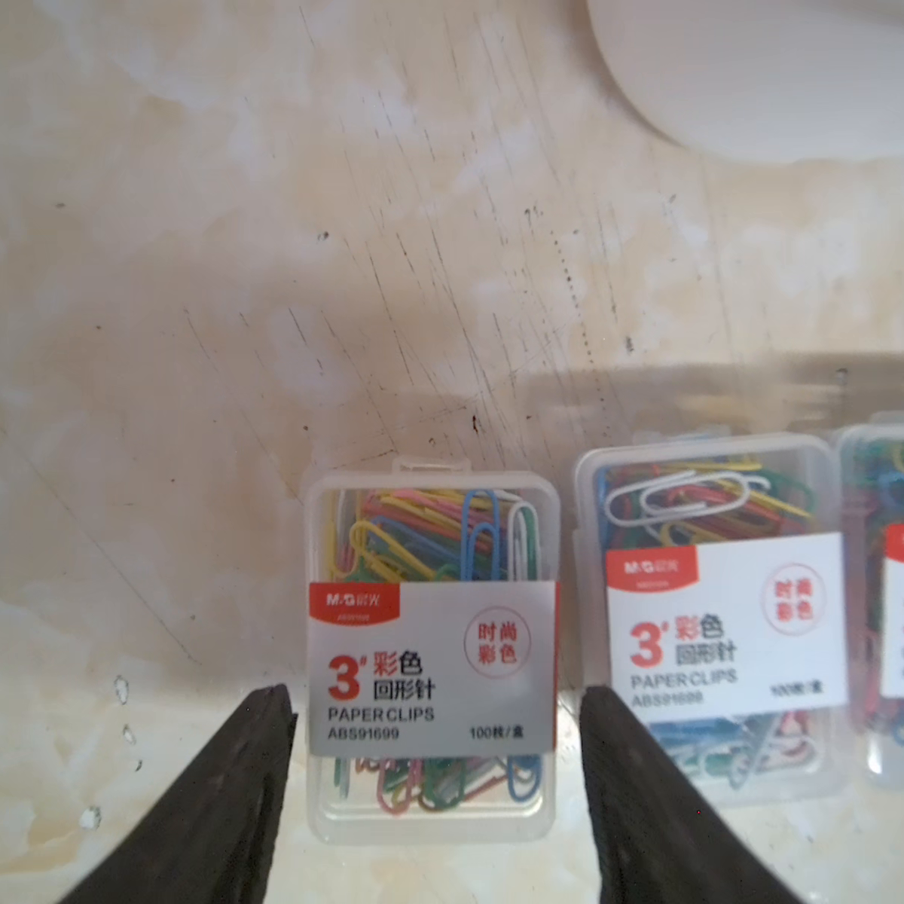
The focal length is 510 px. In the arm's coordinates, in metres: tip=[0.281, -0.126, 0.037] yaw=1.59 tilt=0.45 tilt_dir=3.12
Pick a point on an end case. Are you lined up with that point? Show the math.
End case: pixel (431, 549)
Where the gripper would land: (422, 716)
Offset right in the image ≈ 0.002 m
Offset up in the image ≈ 0.029 m
Image right, in the arm's axes = (cos(yaw), sin(yaw)) = (cos(1.59), sin(1.59)) = (-0.019, 1.000)
Image up, in the arm's axes = (-sin(yaw), cos(yaw)) = (-1.000, -0.019)
Move = offset right × image right + offset up × image up = 0.002 × (-0.019, 1.000) + 0.029 × (-1.000, -0.019) = (-0.029, 0.001) m
Target = tip + move = (0.281, -0.126) + (-0.029, 0.001) = (0.252, -0.125) m
Length of the move = √((-0.029)² + 0.001²) = 0.029 m
Lined up (within 0.02 m)? 0.029 ≥ 0.02, so no
